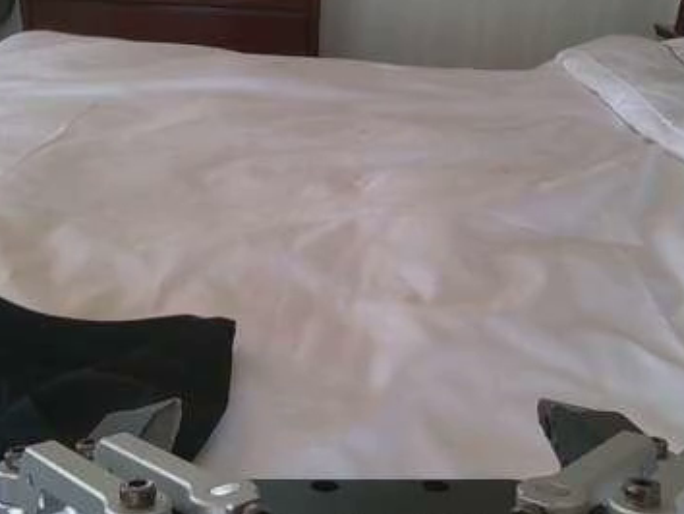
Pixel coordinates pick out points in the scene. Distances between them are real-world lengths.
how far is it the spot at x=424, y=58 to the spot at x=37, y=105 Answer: Close to 102 inches.
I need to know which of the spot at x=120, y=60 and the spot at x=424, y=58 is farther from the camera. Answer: The spot at x=424, y=58, I'd say.
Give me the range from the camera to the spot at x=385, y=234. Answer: The spot at x=385, y=234 sits about 28 inches away.
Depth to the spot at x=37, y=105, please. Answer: Roughly 41 inches from the viewpoint.
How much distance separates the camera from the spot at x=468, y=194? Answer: It's 32 inches away.
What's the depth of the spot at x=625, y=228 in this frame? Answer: Somewhere near 31 inches.
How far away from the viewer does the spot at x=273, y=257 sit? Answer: Roughly 27 inches from the viewpoint.
